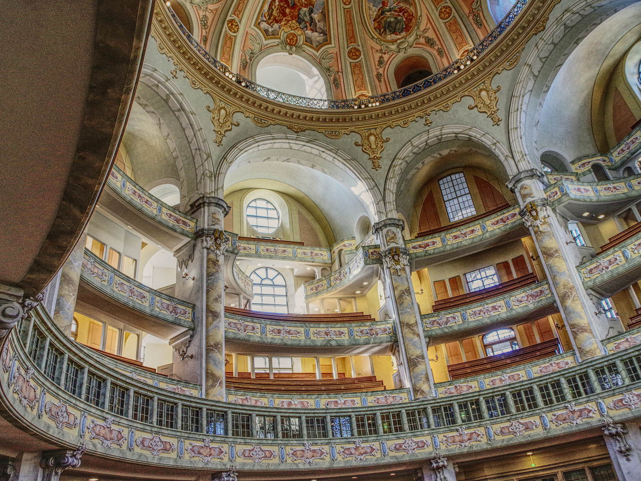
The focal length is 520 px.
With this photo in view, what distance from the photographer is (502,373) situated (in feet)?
60.1

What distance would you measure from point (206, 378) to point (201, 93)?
1146cm

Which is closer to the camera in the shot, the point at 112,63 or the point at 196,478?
the point at 112,63

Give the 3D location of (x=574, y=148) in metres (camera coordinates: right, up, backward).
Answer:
(11.70, 4.21, -23.78)

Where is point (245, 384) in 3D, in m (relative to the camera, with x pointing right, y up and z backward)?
(-2.70, -5.16, -18.52)

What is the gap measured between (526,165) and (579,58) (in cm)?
607

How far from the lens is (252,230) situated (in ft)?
91.3

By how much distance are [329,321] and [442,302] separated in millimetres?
5493

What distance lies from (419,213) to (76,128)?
77.9 feet

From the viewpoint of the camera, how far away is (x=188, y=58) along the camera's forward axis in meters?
20.4

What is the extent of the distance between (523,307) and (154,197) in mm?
14325

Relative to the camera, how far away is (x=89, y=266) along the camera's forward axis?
47.5 ft

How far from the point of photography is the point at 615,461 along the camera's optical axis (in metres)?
15.2

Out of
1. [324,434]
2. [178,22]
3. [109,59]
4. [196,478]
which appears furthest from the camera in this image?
[178,22]

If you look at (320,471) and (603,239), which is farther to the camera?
(603,239)

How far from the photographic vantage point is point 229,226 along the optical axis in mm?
26769

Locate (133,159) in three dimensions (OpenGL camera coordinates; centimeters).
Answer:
(-800, 346, -2207)

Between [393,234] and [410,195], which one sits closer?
[393,234]

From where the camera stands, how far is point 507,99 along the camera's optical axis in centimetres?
2201

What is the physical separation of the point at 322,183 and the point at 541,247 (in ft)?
41.0

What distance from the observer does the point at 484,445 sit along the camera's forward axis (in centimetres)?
1672

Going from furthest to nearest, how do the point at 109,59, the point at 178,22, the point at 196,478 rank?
the point at 178,22 > the point at 196,478 > the point at 109,59

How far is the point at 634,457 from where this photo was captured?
1491 centimetres
